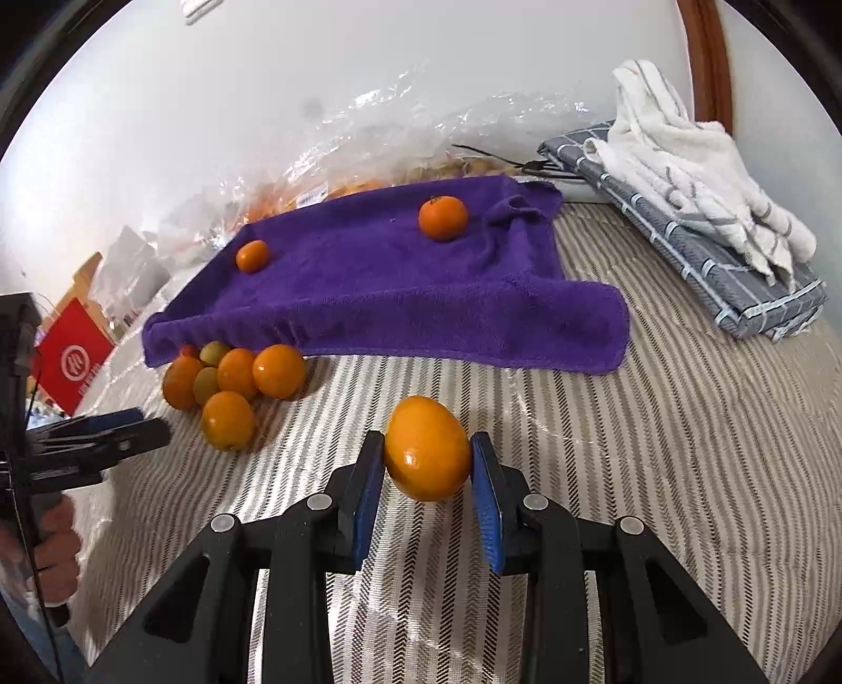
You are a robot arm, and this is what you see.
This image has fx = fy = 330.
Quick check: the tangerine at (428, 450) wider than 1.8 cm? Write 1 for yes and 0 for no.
1
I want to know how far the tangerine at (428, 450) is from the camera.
The depth is 10.3 cm.
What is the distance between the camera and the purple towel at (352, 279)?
Roughly 25.0 cm.
